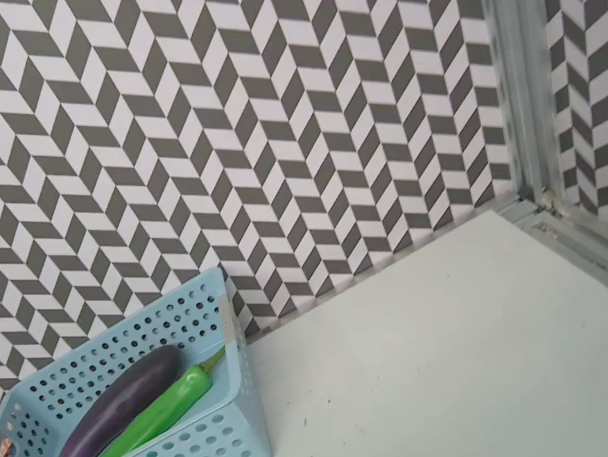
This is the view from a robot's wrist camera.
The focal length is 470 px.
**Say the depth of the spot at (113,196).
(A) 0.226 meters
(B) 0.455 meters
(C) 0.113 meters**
(B) 0.455 meters

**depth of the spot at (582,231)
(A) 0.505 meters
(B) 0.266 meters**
(A) 0.505 meters

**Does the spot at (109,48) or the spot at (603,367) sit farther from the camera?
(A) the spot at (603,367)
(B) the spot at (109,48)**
(B) the spot at (109,48)

